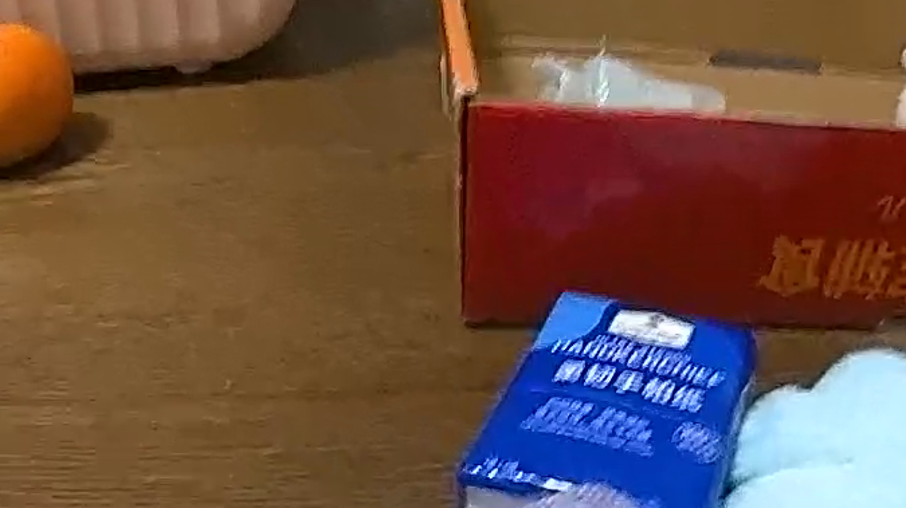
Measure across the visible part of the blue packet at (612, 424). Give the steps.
Physical span ~ 5.4 cm
Opposite edges: (503, 388), (729, 463)
Span in the image = sqrt((729 - 503)**2 + (463 - 388)**2) = 238 px
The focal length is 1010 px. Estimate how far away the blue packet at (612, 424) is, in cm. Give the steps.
Depth = focal length * physical span / span in the image = 1010 * 5.4 / 238 = 22.9 cm
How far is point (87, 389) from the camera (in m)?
0.27
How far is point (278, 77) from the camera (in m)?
0.44
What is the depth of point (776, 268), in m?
0.27
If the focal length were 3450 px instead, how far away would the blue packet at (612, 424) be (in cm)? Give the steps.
Depth = focal length * physical span / span in the image = 3450 * 5.4 / 238 = 78.3 cm
